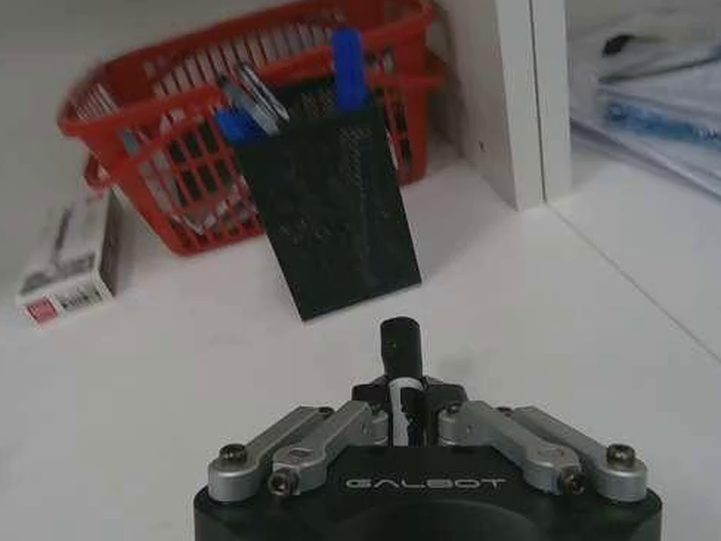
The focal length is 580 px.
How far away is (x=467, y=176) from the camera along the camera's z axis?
0.41 m

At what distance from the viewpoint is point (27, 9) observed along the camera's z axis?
0.45 metres

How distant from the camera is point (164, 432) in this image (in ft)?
0.93

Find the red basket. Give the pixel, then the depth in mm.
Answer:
(154, 127), 343 mm

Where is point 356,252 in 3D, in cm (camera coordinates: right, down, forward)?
(-0.2, -1.0, 30.6)

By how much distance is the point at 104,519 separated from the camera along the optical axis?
9.89 inches

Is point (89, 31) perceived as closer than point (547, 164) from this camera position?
No

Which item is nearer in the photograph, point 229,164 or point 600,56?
point 229,164

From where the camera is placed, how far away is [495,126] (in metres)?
0.35

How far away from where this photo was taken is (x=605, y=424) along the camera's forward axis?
0.745 ft

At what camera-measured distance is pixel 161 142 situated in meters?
0.34

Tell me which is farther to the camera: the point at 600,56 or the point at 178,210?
the point at 600,56

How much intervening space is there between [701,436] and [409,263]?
0.523 feet

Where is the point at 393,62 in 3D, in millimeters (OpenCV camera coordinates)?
(21, -131, 361)

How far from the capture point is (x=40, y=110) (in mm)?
487

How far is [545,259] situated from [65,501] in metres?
0.27

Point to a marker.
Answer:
(402, 367)

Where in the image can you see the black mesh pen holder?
(331,209)

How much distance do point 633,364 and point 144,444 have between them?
9.02 inches

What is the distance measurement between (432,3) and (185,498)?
1.102 ft
